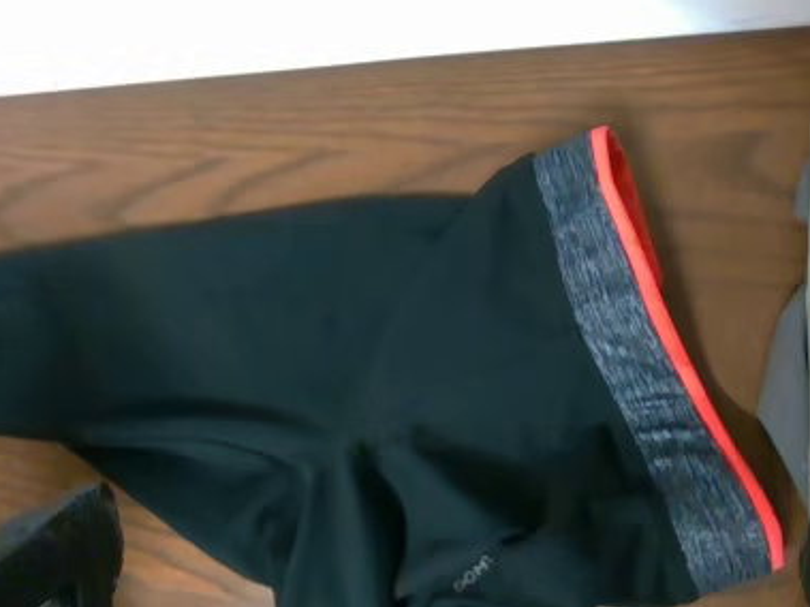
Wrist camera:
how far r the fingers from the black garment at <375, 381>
about 33.3 cm
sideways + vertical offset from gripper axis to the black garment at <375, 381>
left 5.5 cm, down 15.6 cm
